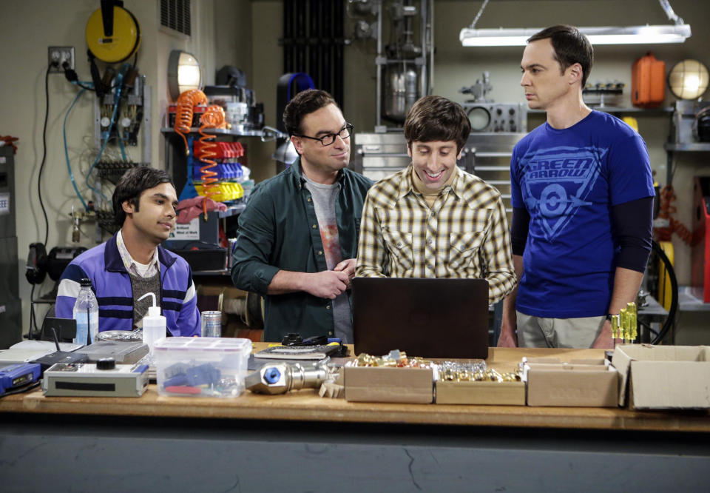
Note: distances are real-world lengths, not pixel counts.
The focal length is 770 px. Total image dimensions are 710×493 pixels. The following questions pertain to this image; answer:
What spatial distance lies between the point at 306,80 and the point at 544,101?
9.57ft

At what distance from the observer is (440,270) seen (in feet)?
7.30

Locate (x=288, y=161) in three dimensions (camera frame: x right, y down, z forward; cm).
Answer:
(-40, -51, 468)

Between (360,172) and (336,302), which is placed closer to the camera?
(336,302)

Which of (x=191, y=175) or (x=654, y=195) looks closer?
(x=654, y=195)

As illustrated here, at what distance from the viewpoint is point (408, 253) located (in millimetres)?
2240

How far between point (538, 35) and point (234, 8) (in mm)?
4772

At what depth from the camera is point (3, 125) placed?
503cm

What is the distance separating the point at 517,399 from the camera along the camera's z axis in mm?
1749

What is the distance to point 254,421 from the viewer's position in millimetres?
1808

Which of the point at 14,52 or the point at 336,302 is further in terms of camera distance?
the point at 14,52

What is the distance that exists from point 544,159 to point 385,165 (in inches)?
150

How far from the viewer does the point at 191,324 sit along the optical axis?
9.32 ft

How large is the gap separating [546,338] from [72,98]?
3.62 m

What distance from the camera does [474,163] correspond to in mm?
6234

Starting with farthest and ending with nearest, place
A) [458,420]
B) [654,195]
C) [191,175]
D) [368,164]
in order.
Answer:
[368,164] > [191,175] > [654,195] > [458,420]

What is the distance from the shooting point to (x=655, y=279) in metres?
6.15

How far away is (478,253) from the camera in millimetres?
2281

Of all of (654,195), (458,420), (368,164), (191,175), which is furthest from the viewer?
(368,164)

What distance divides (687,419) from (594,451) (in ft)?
0.71

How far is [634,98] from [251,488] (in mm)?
5901

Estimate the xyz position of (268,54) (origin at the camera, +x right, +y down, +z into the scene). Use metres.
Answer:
(-0.83, -1.84, 7.38)

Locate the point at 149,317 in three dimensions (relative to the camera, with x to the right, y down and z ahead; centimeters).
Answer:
(-57, 19, 212)
